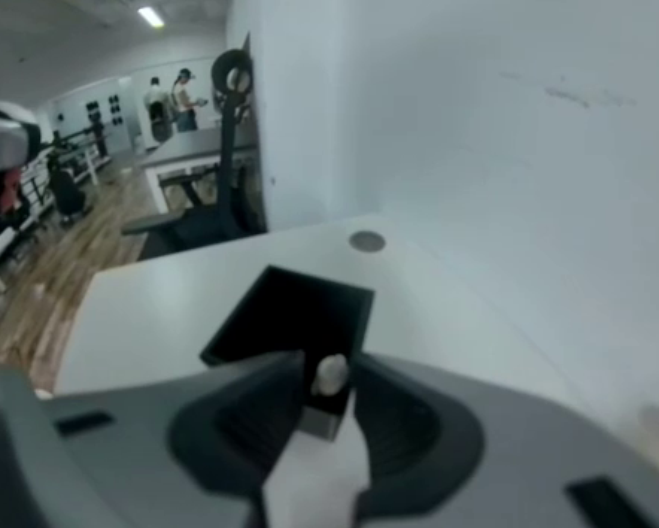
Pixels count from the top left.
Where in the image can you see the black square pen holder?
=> <294, 309>
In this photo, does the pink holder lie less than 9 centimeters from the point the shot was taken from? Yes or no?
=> This image doesn't seem to have a pink holder in it.
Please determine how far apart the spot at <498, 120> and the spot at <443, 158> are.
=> 10.5 centimeters
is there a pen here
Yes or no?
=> no
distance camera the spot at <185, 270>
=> 33.2 centimeters
